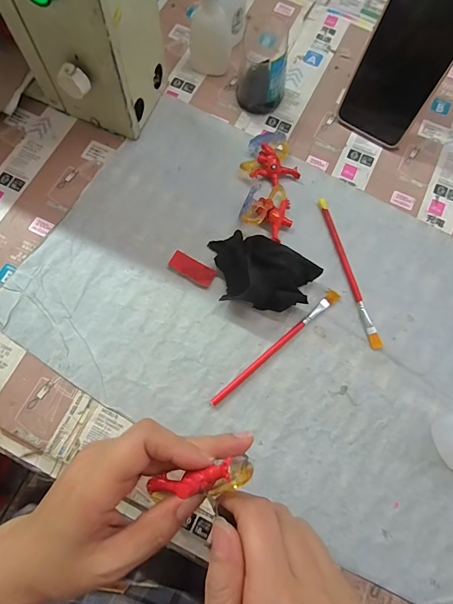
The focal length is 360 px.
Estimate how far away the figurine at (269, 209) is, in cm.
35.1
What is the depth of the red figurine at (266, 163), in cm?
37.0
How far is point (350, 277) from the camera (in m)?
0.343
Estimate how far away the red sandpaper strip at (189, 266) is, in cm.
34.1
